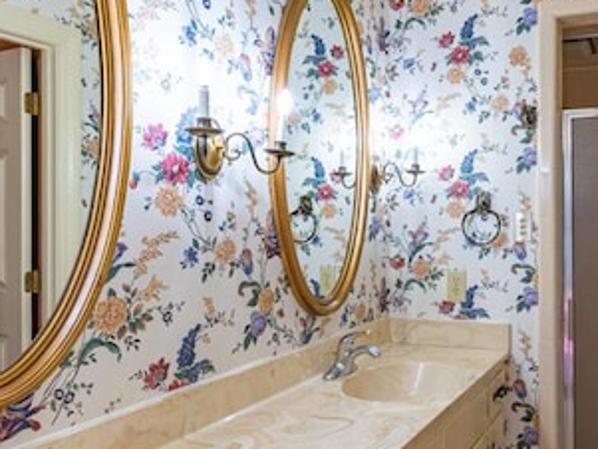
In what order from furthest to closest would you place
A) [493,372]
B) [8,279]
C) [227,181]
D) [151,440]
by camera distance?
[493,372] → [227,181] → [151,440] → [8,279]

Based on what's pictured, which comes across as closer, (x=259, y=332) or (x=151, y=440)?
(x=151, y=440)

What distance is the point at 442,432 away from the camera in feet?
5.57

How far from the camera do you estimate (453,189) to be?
2.51 m

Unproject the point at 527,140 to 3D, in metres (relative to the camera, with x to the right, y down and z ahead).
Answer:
(0.90, -0.33, 2.36)

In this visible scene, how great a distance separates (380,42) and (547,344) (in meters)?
1.40

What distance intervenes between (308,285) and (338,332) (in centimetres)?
28

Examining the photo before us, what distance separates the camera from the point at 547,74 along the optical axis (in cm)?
230

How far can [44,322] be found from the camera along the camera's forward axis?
1265 mm

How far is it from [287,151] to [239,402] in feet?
2.35

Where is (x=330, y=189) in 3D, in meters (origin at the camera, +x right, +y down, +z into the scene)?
(0.12, -0.12, 2.24)

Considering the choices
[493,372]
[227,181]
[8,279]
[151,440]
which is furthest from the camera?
[493,372]

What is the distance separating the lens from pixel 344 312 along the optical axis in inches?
90.9

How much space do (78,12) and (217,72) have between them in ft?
1.43

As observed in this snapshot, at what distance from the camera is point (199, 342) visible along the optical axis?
1.63 metres

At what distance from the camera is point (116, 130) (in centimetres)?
140

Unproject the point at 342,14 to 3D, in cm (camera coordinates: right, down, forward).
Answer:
(17, -77, 231)

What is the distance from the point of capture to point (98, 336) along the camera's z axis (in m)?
1.38

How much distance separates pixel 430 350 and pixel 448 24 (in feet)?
4.35

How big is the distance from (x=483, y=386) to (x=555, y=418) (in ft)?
1.53

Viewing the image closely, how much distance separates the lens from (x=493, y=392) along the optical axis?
2266 mm

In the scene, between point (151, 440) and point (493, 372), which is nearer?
point (151, 440)
